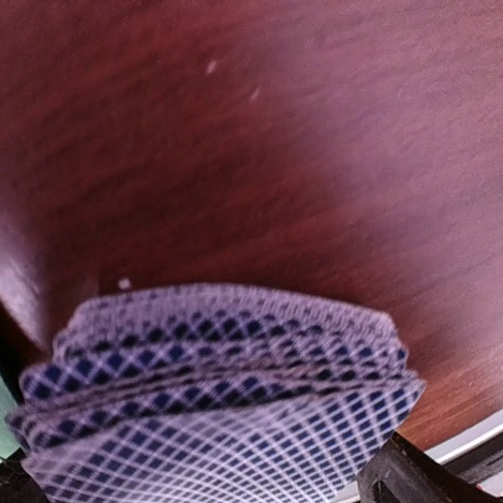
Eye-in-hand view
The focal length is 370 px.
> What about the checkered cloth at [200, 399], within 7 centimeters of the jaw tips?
Yep.
